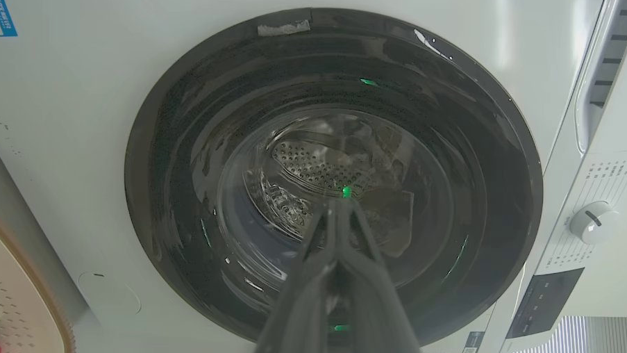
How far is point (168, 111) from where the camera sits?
38.9 cm

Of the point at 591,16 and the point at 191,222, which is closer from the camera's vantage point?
the point at 591,16

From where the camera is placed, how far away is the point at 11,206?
1.702ft

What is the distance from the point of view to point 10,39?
407mm

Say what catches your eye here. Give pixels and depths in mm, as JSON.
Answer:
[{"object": "basket", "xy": [6, 282], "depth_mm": 397}]

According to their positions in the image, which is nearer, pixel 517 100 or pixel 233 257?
pixel 517 100

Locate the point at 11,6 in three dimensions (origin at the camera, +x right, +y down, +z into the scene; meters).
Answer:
(-0.329, -0.186, 0.388)

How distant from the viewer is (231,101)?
372 mm

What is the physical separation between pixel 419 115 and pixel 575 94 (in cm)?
17.8

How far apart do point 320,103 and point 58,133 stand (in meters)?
0.346

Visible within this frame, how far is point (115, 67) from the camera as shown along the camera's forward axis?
0.402 m

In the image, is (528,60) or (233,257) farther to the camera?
(233,257)

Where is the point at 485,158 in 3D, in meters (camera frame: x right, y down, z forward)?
(0.186, -0.019, 0.355)

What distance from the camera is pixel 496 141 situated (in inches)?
13.43

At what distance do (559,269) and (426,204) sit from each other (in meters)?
0.270

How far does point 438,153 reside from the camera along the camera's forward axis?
14.64 inches

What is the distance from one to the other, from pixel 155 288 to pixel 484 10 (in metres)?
0.598

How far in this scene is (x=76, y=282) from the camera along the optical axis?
0.595 metres
